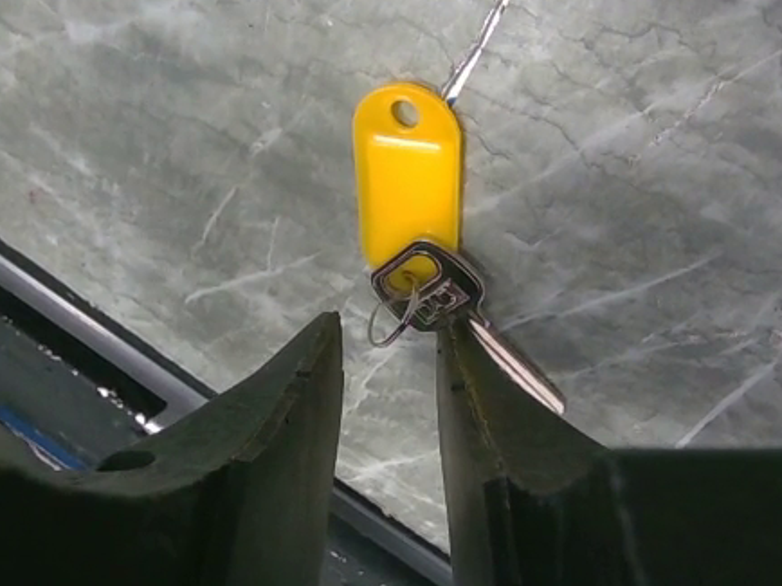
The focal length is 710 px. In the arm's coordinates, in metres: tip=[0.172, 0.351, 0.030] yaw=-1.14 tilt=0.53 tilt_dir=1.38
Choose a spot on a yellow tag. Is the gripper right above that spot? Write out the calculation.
Yellow tag: at (408, 183)
Going straight down, the gripper lands at: (404, 307)
Offset right in the image ~ 0.000 m
Offset up in the image ~ 0.029 m
Image right, in the arm's axes = (cos(yaw), sin(yaw)) = (cos(-1.14), sin(-1.14)) = (0.418, -0.909)
Image up, in the arm's axes = (-sin(yaw), cos(yaw)) = (0.909, 0.418)
Move = offset right * image right + offset up * image up = 0.000 * (0.418, -0.909) + 0.029 * (0.909, 0.418) = (0.026, 0.012) m
Goal = tip + move = (0.172, 0.351) + (0.026, 0.012) = (0.198, 0.363) m
Distance to move = sqrt(0.026**2 + 0.012**2) = 0.029 m
Lined up (within 0.02 m)? 0.029 >= 0.02, so no
